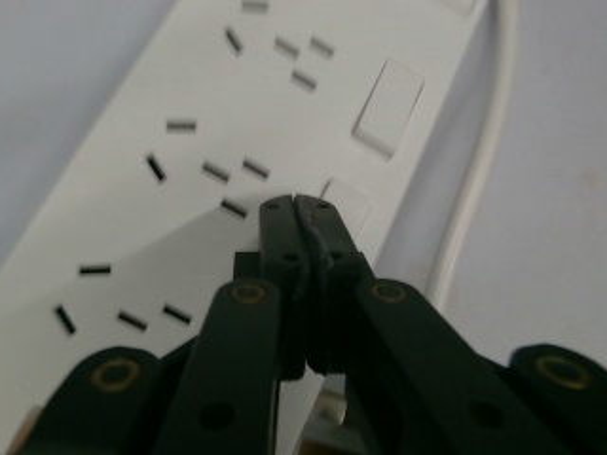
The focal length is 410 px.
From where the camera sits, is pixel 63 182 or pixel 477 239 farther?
pixel 477 239

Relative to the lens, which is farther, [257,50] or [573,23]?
[573,23]

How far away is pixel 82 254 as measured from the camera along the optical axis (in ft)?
0.319

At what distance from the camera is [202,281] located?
104 mm

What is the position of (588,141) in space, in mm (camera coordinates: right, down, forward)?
(116, -35, 178)

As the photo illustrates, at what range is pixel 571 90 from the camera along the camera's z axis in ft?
0.590

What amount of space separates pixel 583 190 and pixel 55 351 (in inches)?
7.60

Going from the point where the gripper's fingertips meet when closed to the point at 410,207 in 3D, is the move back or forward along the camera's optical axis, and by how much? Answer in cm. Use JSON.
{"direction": "forward", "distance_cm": 3.6}

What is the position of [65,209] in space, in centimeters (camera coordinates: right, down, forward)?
(-6.0, -0.5, 9.8)

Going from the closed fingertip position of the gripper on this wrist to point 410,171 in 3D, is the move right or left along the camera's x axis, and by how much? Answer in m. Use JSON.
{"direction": "right", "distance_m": 0.032}

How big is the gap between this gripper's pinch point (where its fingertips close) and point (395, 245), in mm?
46

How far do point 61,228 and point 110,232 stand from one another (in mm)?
12

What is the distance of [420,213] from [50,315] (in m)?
0.120

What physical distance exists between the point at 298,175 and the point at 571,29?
15.1 centimetres

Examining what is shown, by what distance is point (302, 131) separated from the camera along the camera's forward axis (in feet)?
0.386

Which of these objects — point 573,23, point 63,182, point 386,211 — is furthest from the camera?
point 573,23

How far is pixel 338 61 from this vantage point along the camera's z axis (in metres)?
0.124

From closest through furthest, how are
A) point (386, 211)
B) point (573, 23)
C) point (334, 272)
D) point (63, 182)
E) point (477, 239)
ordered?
point (334, 272)
point (63, 182)
point (386, 211)
point (477, 239)
point (573, 23)

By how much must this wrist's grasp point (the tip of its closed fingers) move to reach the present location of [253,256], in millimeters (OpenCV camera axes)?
(-10, -1, -26)

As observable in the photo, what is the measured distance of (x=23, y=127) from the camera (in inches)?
4.72

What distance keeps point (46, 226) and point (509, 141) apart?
0.162 meters

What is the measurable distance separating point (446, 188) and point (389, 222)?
0.151ft

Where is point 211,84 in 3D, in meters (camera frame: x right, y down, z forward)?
(-0.026, -0.040, 0.113)

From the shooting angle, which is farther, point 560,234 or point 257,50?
point 560,234

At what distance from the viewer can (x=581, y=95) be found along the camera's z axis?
0.593ft

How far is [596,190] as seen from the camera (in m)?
0.176

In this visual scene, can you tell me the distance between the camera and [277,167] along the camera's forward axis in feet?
0.374
